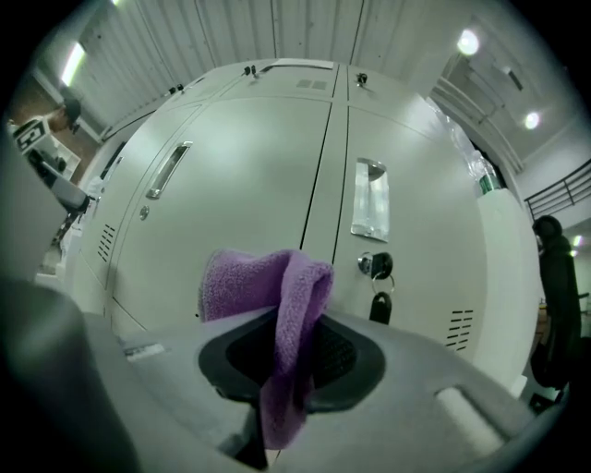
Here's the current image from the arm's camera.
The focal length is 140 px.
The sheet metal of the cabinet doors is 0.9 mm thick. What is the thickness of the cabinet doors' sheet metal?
0.9 mm
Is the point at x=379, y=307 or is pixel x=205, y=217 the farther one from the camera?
Pixel x=205, y=217.
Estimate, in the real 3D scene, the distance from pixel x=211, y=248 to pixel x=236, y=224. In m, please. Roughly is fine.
0.04 meters.
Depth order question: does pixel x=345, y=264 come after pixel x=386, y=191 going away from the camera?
No.
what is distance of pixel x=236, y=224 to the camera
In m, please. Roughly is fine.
0.14 meters.
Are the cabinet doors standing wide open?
No, the cabinet doors are closed.
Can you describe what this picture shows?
A gripper holds a purple cloth in front of a pale metal cabinet with recessed handles and keys hanging from a lock, seen through a wide fisheye lens.
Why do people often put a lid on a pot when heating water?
A lid traps heat so the water boils faster.
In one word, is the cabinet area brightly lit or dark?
Bright
